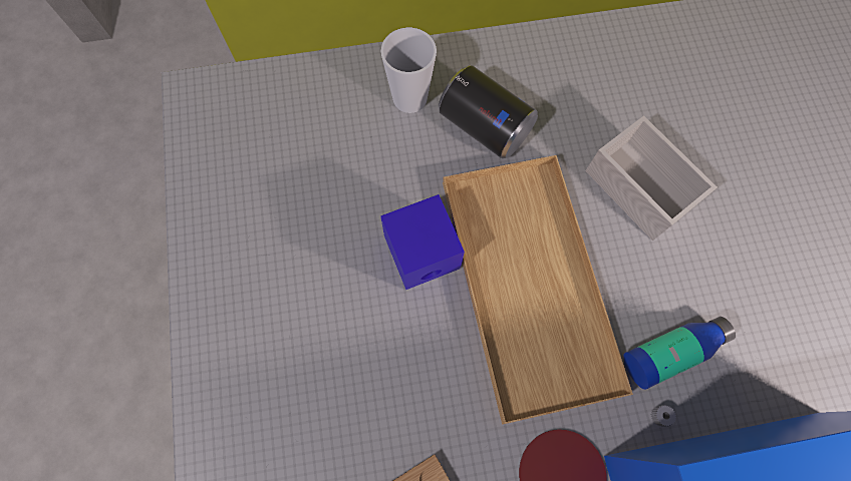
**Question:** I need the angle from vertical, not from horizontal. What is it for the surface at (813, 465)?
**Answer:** 90°

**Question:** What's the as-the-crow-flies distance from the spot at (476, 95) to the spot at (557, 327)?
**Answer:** 300 millimeters

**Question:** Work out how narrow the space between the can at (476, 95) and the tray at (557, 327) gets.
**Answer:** 9 millimeters

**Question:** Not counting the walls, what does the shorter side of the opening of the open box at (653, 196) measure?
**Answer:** 67 millimeters

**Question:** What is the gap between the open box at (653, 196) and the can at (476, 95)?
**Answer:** 88 millimeters

